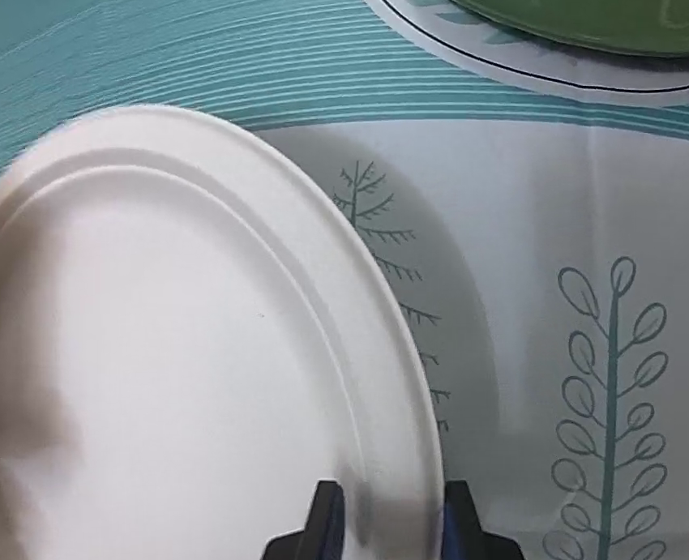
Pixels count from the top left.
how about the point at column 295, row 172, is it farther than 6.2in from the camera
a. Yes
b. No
b
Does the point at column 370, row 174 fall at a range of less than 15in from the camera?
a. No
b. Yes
b
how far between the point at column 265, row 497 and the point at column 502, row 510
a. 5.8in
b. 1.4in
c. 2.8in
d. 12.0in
c
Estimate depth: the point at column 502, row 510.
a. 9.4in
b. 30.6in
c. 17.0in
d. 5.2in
d
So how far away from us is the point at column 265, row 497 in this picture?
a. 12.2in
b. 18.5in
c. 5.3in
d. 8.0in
c
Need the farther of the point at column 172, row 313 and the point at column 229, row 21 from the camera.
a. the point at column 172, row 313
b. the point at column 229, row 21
b
